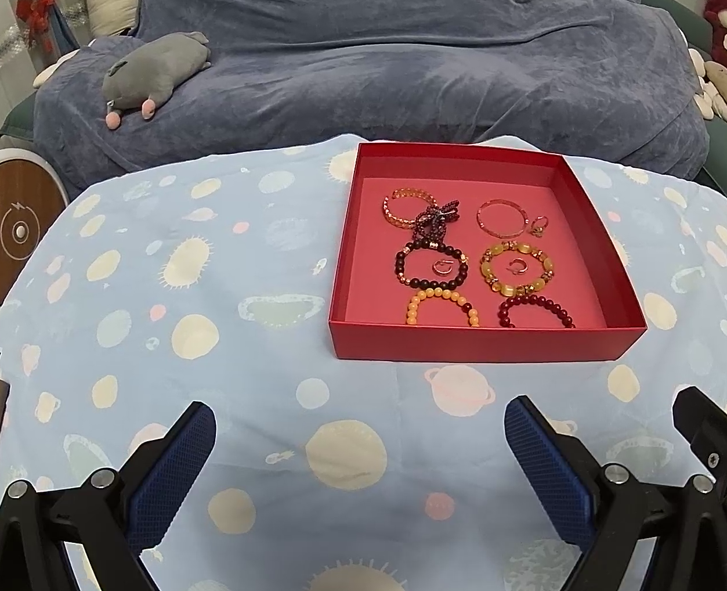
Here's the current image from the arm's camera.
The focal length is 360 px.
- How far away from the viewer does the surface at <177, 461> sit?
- 0.081 metres
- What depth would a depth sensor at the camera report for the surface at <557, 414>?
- 0.226 metres
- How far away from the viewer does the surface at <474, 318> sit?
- 0.276 metres
